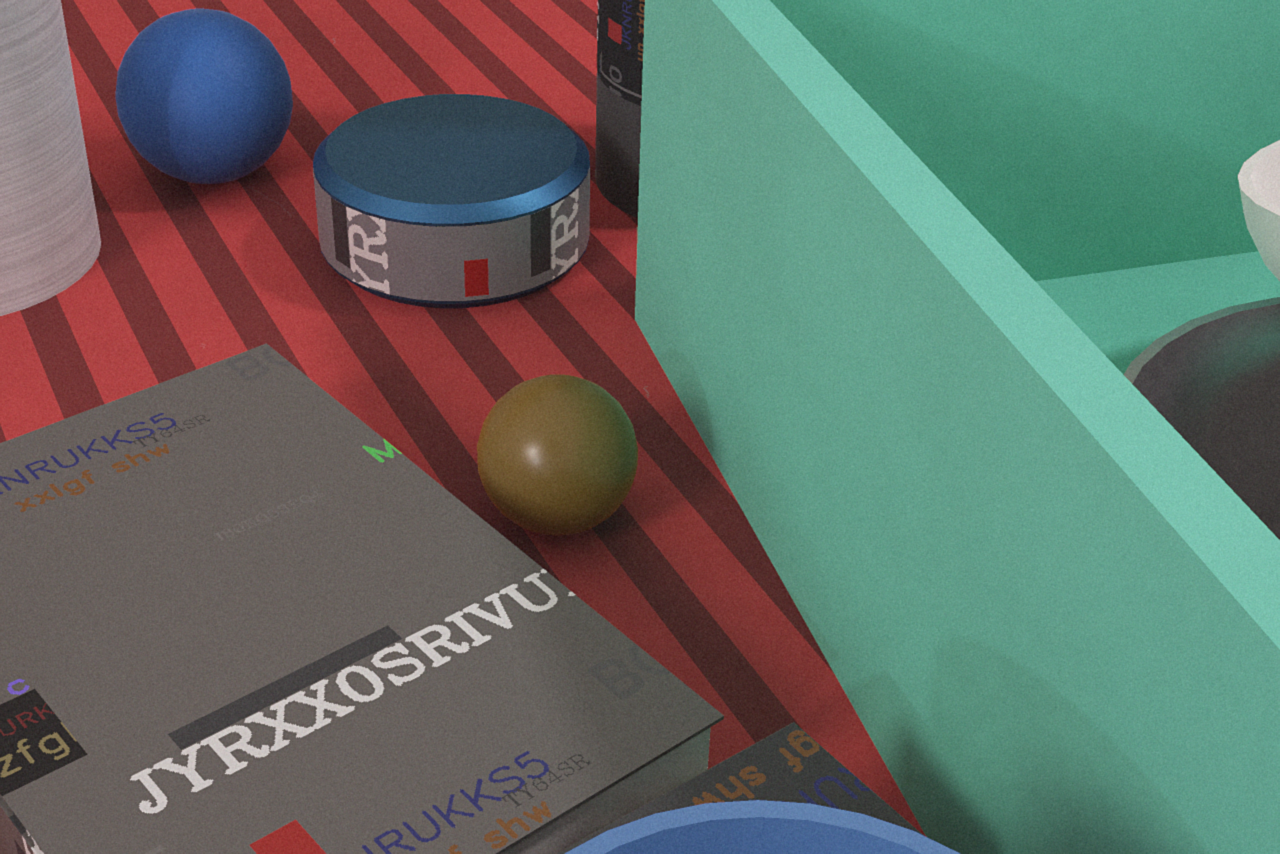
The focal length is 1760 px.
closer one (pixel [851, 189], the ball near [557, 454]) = Pixel [851, 189].
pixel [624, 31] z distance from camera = 54.8 centimetres.
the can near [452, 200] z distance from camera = 51.1 centimetres.
